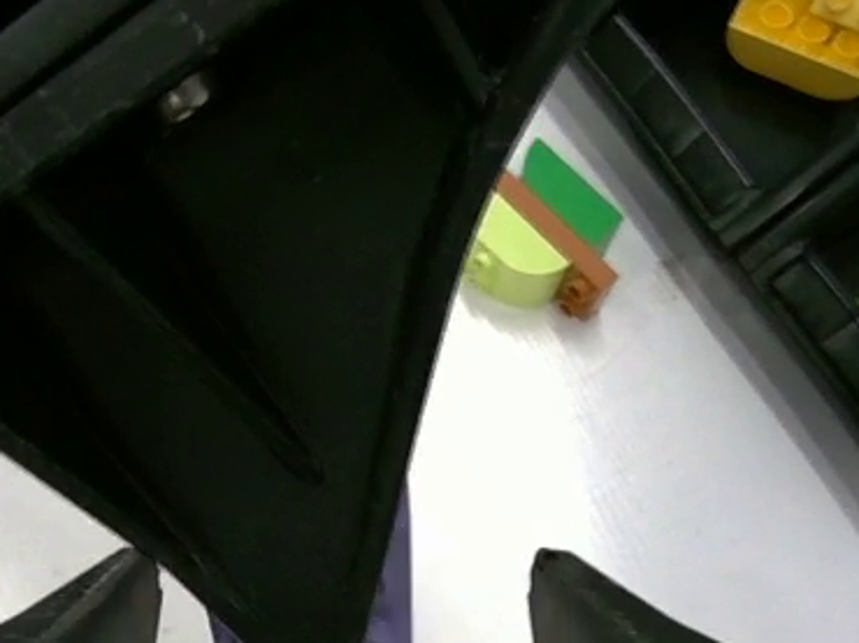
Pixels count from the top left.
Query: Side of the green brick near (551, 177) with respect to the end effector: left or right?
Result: Right, judging by the image.
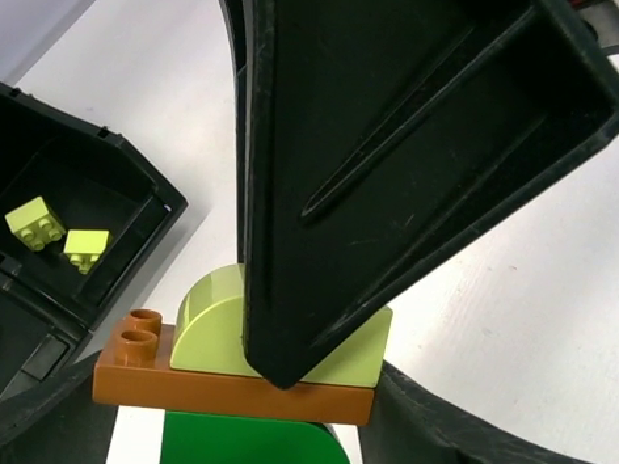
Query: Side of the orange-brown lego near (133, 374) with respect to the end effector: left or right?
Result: Left, judging by the image.
